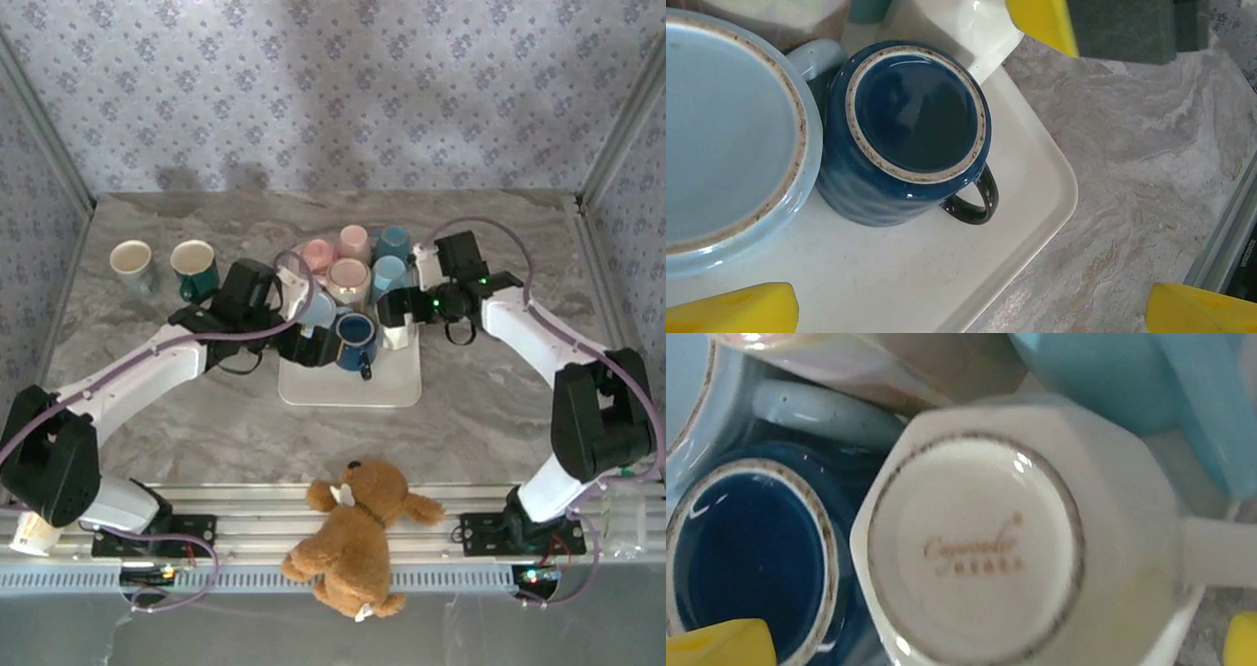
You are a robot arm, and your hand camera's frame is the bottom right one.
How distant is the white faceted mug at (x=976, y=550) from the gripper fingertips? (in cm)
1.8
